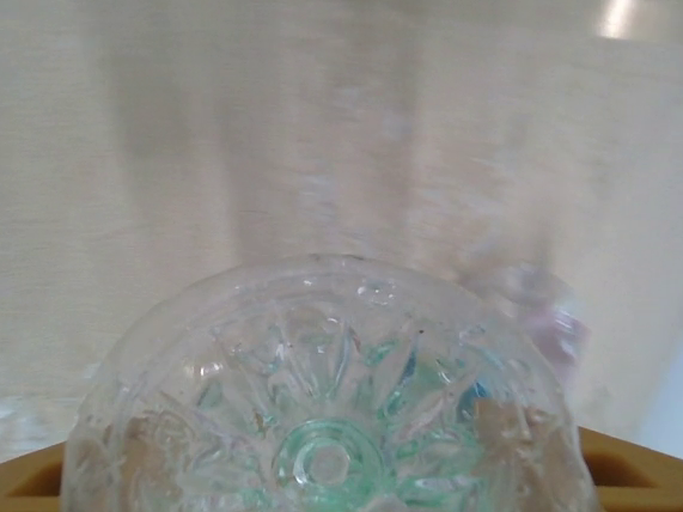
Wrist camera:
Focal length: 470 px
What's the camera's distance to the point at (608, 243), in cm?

32.2 cm

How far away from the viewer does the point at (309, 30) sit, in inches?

5.6 in

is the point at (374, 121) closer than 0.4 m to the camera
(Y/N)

Y

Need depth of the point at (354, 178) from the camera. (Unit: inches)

7.1 in

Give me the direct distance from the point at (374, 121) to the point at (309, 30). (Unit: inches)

1.7 in

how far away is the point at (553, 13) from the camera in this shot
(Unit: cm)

19.5 cm

